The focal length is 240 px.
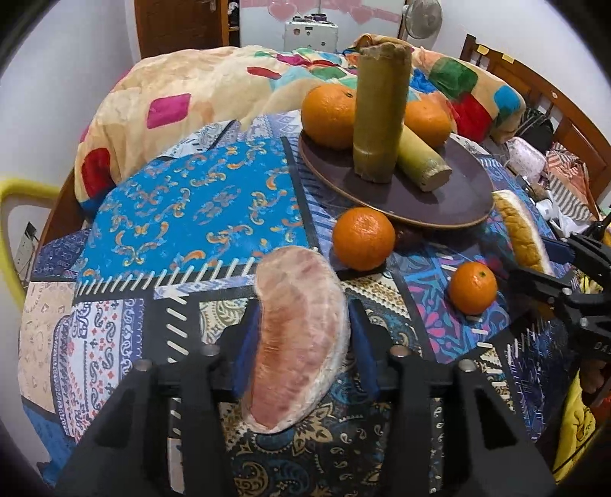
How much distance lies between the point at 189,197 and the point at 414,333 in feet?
0.625

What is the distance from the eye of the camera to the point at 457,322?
0.397ft

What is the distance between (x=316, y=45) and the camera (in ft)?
3.727

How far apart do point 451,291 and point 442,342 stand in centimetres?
3.2

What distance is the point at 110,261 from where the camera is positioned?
13.5 cm

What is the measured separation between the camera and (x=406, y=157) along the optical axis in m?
0.176

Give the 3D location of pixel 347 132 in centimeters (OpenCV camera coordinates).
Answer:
(3.4, -9.4, 17.6)

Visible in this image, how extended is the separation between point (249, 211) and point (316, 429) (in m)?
0.146

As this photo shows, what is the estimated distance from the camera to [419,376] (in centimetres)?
6.1

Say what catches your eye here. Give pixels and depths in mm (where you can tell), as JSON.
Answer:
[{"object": "yellow chair", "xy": [23, 186]}, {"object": "peeled pomelo wedge", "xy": [298, 337], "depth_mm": 99}, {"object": "round table", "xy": [191, 214], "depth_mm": 163}]

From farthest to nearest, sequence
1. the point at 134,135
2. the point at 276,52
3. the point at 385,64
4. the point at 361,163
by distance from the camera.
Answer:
the point at 276,52, the point at 134,135, the point at 361,163, the point at 385,64

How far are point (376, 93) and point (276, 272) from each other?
125mm

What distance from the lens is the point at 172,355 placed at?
105 mm

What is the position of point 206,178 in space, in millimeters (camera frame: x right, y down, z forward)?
(-86, -58, 185)

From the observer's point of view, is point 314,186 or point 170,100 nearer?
point 314,186

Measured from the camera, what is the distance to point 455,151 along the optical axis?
0.218 metres

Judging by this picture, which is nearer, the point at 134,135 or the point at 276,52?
the point at 134,135

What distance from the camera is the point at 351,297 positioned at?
5.19 inches
